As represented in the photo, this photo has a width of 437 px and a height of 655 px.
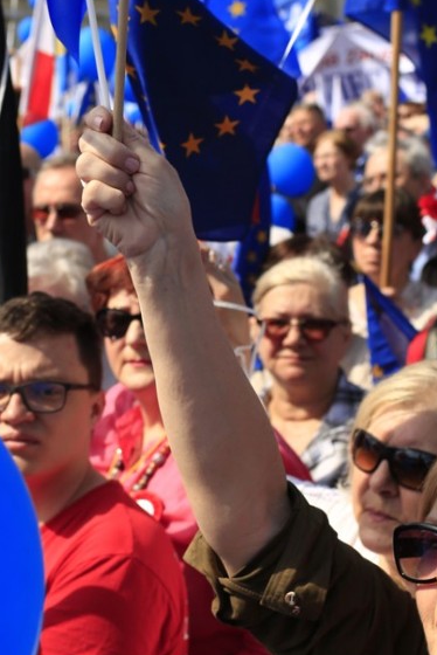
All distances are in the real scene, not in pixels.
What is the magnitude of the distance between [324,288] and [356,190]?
11.3 ft

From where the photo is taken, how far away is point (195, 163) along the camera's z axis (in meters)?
3.00

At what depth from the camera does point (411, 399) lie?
2394mm

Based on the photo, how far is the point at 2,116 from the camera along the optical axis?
3.50 meters

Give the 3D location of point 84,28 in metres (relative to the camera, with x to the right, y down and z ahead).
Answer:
(-0.30, -0.67, 2.94)

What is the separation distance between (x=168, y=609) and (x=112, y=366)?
3.55ft

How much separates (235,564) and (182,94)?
58.0 inches

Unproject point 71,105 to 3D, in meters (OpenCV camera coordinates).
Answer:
(-1.22, -1.84, 11.00)

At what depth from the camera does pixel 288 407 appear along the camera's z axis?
142 inches

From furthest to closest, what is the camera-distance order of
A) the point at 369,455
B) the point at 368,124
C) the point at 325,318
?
the point at 368,124 > the point at 325,318 > the point at 369,455

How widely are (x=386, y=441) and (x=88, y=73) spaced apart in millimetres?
1214

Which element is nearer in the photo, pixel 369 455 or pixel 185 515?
pixel 369 455

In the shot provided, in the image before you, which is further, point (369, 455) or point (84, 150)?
point (369, 455)

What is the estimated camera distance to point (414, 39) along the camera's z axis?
4.87 m

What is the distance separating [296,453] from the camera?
3432 mm

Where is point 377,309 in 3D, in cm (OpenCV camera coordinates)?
(50, -6, 427)

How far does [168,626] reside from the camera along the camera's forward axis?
7.98 ft

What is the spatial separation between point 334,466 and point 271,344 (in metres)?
0.37

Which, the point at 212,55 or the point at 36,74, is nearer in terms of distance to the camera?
the point at 212,55

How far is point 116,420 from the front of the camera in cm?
352

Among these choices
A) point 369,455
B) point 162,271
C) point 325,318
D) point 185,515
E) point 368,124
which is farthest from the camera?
point 368,124

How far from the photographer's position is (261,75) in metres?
3.12

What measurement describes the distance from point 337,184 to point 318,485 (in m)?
4.43
